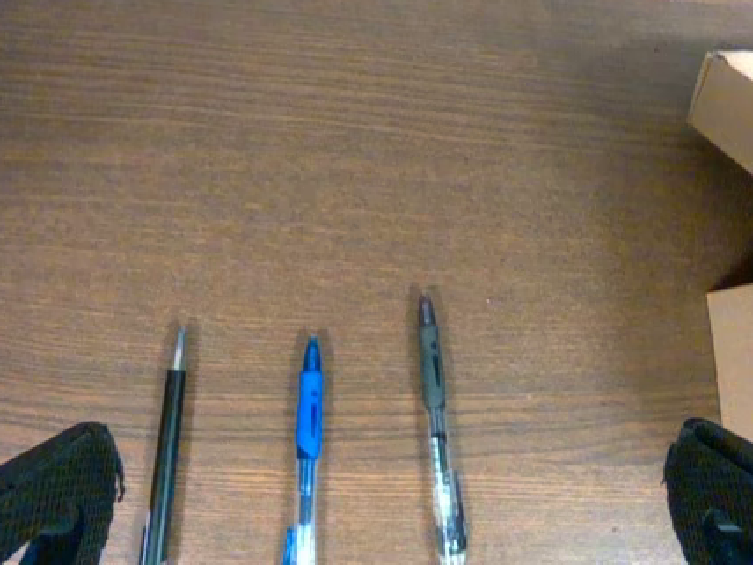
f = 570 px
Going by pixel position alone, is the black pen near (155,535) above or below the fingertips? Below
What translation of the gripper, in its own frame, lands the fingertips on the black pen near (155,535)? 113 mm to the left; 162 mm down; 106 mm forward
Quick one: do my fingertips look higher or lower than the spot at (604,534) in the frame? Higher
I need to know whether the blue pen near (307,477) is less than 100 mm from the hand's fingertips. No
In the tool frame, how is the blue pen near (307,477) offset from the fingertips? 45 mm to the left; 145 mm down; 125 mm forward
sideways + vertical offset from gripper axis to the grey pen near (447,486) 23 mm to the right; 154 mm down
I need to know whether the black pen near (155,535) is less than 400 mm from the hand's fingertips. Yes
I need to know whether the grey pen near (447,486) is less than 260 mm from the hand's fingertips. Yes
